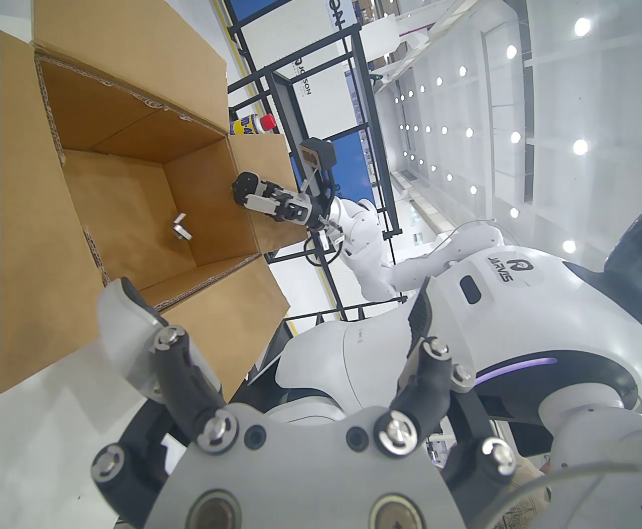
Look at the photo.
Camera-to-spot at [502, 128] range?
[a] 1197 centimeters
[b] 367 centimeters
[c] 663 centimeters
b
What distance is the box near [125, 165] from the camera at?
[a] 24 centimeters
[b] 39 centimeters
b
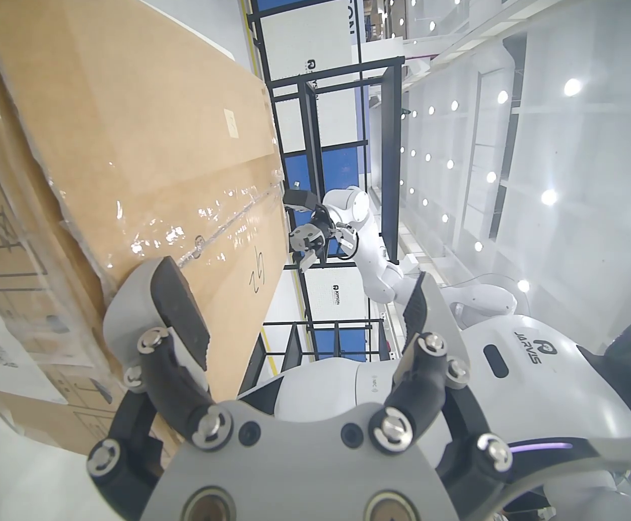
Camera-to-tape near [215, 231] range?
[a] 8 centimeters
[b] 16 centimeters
b
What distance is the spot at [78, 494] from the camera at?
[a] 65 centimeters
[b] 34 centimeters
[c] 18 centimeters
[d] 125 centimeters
c
